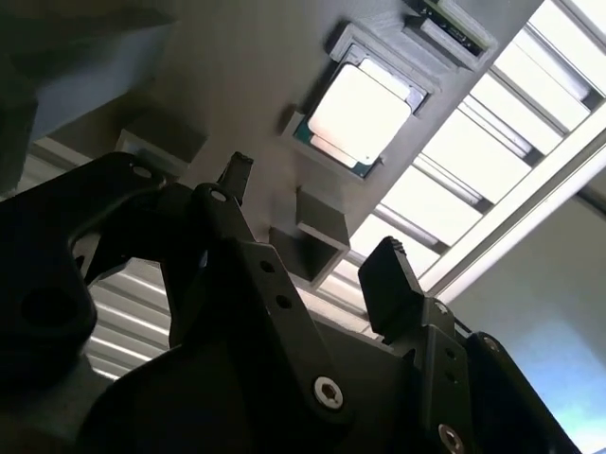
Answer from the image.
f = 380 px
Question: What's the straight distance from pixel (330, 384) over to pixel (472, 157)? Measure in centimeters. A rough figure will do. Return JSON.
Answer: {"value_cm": 20}

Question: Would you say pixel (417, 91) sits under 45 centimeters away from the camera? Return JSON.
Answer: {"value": true}

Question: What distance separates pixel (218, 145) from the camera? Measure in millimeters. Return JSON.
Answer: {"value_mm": 210}

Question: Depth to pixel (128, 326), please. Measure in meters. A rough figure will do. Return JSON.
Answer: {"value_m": 0.30}

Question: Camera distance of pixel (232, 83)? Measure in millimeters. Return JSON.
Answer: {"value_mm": 193}

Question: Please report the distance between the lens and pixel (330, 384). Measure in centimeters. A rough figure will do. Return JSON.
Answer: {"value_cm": 6}

